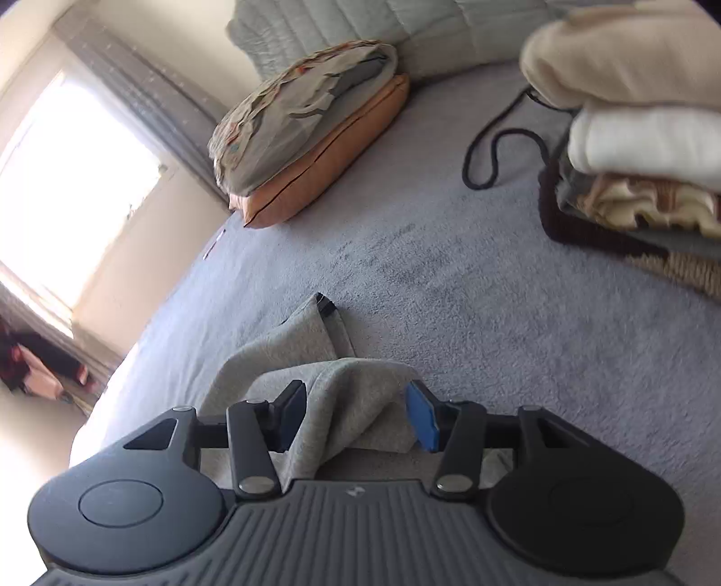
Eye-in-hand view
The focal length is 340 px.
Input: Is the orange pillow at (333,149) further back in the scene than point (386,174)?
Output: yep
Input: Point (126,187) is it farther from camera than point (265,261)?
Output: yep
Input: Compute the depth of point (193,193) in camera coordinates.
Output: 205.0 cm
Input: Let me know the depth of point (277,41).
Output: 81.9 cm
Input: For this photo, is point (404,49) or point (512,173) closer to the camera?
Output: point (512,173)
Input: Estimate, in the real 3D scene, the distance from the orange pillow at (333,149) to point (386,174).
Output: 15.6 cm
